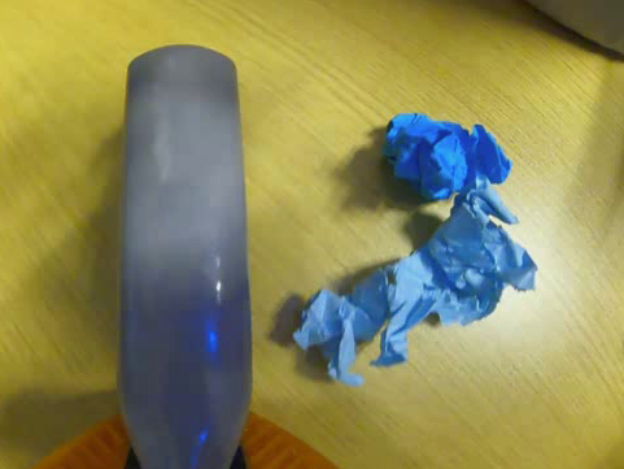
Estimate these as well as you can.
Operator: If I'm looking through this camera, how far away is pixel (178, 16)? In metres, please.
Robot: Approximately 0.165 m.
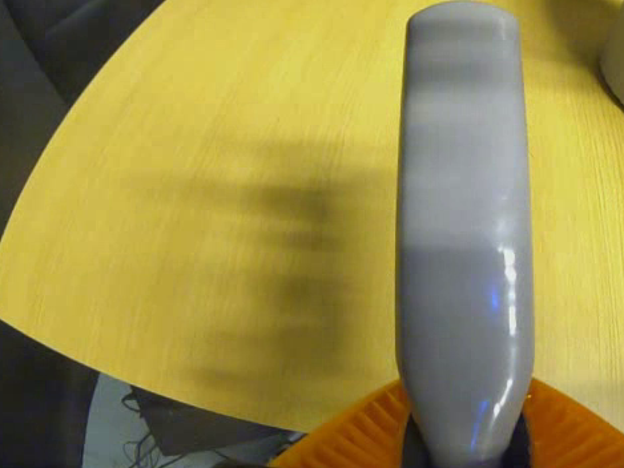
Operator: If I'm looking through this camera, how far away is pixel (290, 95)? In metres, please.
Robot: Approximately 0.389 m.
